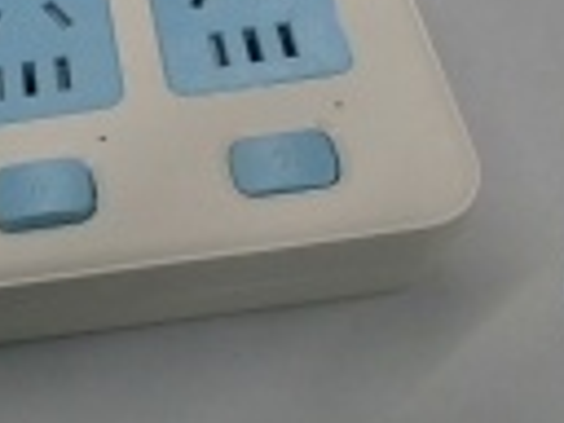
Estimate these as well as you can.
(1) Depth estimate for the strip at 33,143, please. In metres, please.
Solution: around 0.168 m
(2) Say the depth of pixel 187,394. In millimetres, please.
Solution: around 181 mm
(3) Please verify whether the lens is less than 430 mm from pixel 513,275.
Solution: yes
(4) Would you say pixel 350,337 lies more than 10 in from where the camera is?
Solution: no
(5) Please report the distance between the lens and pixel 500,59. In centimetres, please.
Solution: around 22.0 cm
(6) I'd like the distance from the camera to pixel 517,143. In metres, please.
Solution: around 0.211 m
